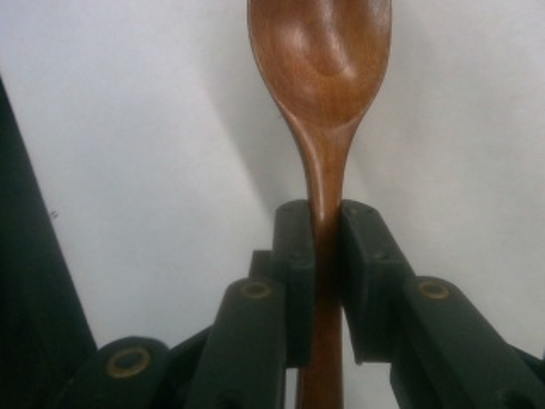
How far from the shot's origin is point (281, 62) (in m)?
0.087

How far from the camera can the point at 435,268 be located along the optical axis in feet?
0.448

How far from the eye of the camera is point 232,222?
0.144 m

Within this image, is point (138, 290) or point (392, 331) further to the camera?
point (138, 290)

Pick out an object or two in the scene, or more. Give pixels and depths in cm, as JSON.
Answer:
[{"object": "wooden spoon", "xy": [322, 77], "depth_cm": 8.7}]

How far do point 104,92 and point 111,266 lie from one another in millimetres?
71

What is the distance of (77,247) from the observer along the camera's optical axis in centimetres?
14.6

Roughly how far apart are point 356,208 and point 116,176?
3.98 inches

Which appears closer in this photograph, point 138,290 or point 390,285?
point 390,285

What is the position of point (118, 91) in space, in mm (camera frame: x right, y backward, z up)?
(-63, -155, 46)

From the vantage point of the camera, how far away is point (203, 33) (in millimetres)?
156

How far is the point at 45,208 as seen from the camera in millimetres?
153

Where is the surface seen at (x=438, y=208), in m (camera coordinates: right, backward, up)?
(0.064, -0.140, -0.002)

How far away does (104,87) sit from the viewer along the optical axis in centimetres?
15.5

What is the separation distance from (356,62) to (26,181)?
5.64 inches

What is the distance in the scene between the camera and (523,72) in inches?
5.72

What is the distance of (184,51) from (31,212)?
9.1cm

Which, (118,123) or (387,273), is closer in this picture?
(387,273)
